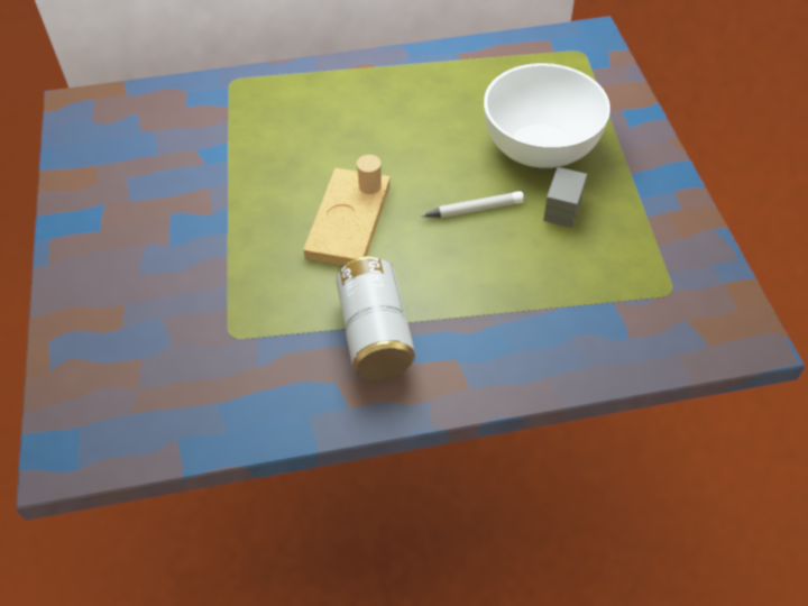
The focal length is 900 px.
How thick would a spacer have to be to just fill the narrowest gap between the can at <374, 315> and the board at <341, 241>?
Around 0.035 m

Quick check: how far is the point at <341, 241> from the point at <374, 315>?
Around 0.158 m

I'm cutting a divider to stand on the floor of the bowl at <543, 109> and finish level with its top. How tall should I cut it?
Around 0.067 m

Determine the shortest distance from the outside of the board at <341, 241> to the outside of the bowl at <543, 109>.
Around 0.136 m

